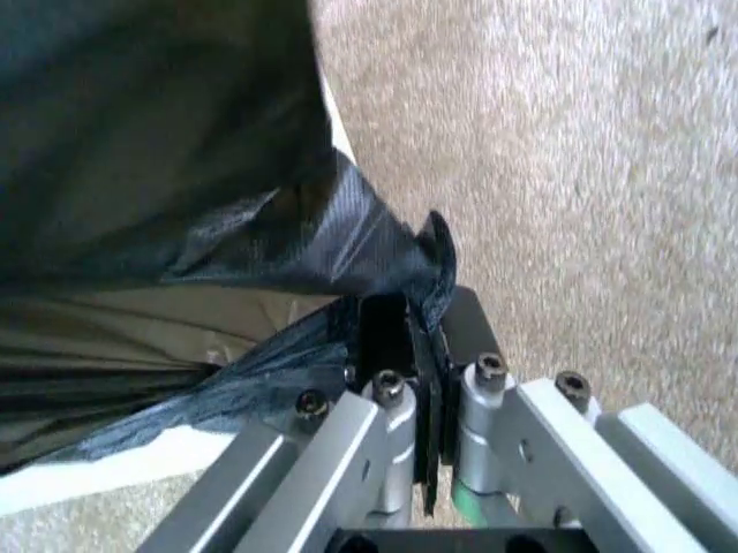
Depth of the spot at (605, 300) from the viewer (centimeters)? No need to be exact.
23 cm, roughly.
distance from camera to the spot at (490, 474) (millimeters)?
It's 92 mm away.
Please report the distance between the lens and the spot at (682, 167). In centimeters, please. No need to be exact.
Maybe 23 cm.
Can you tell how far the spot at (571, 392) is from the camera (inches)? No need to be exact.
About 3 in from the camera.
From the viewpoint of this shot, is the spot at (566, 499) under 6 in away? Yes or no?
yes
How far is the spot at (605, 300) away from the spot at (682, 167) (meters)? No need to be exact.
approx 0.08 m
